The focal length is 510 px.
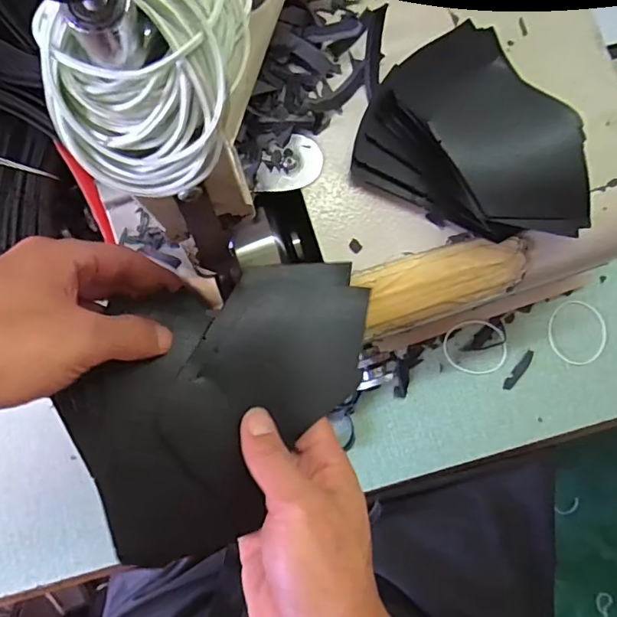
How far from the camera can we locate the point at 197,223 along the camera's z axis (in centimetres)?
21.3

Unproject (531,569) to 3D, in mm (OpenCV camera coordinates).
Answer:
(192, 224, 435)

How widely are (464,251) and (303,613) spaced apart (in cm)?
21.9

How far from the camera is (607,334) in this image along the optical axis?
0.473 metres

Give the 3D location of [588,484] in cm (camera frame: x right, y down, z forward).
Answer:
(71.7, 45.0, 129.8)

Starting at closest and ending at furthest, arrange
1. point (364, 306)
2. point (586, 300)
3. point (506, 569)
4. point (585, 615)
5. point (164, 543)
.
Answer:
1. point (164, 543)
2. point (364, 306)
3. point (506, 569)
4. point (586, 300)
5. point (585, 615)

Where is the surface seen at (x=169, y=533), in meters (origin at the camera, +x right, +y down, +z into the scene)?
(-0.075, 0.121, 0.272)

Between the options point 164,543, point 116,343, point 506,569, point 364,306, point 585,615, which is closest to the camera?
point 116,343

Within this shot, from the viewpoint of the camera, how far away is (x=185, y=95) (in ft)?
0.456

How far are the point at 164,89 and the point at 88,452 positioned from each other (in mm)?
202

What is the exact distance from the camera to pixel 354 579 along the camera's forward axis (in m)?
0.226

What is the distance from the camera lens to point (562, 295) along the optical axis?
0.472 metres

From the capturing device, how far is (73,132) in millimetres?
147

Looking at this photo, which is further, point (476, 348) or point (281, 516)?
point (476, 348)

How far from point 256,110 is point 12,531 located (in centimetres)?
40.0

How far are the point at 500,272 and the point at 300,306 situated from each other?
0.131 metres

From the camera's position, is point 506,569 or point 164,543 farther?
point 506,569

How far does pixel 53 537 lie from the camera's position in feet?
1.426

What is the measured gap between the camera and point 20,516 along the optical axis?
433mm

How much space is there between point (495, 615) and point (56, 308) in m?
0.405

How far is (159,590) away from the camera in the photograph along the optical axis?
0.429m

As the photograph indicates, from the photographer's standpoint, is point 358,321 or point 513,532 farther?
point 513,532

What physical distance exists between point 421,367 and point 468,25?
0.270 m
